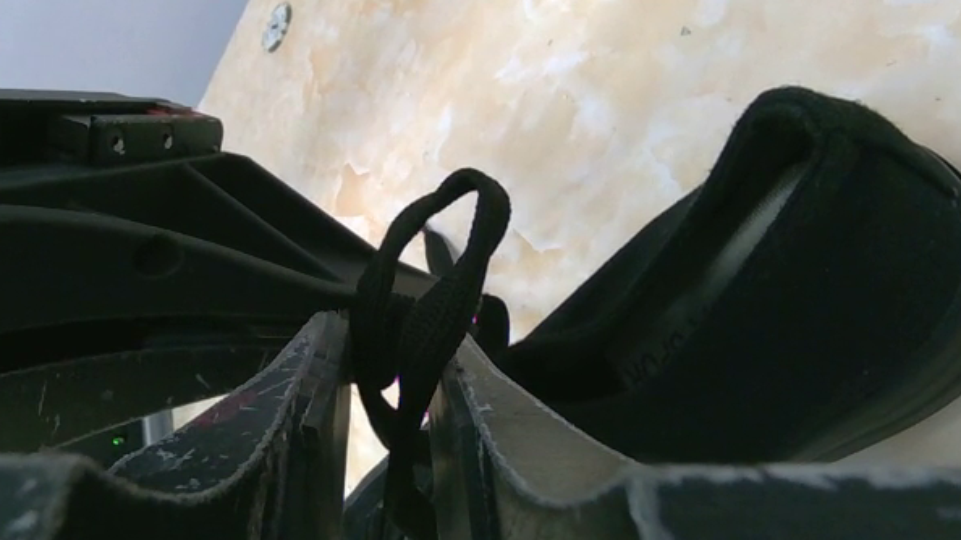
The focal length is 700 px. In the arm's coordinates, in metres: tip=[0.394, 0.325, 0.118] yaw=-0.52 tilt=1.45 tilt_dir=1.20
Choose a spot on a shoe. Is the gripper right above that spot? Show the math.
Shoe: pixel (800, 312)
Going straight down, the gripper lands at: (384, 324)
Gap right in the image ≈ 0.062 m
Gap up in the image ≈ -0.003 m
Image right, in the arm's axes = (cos(yaw), sin(yaw)) = (cos(-0.52), sin(-0.52)) = (0.868, -0.497)
Image up, in the arm's axes = (-sin(yaw), cos(yaw)) = (0.497, 0.868)
Move = gap right * image right + gap up * image up = 0.062 * (0.868, -0.497) + (-0.003) * (0.497, 0.868) = (0.052, -0.033) m
Goal = tip + move = (0.394, 0.325) + (0.052, -0.033) = (0.446, 0.292) m
Distance to move = sqrt(0.052^2 + (-0.033)^2) = 0.062 m
Lined up (within 0.02 m)? 0.062 >= 0.02, so no
